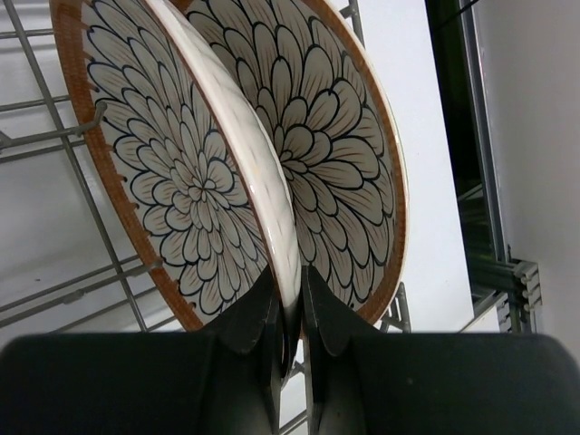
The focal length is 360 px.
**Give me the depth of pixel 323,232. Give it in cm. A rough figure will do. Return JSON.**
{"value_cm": 19}

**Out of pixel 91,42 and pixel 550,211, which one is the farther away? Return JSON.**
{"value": "pixel 550,211"}

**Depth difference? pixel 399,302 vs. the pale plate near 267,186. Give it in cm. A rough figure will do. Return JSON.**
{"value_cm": 14}

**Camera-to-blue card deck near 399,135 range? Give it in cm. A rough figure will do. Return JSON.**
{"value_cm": null}

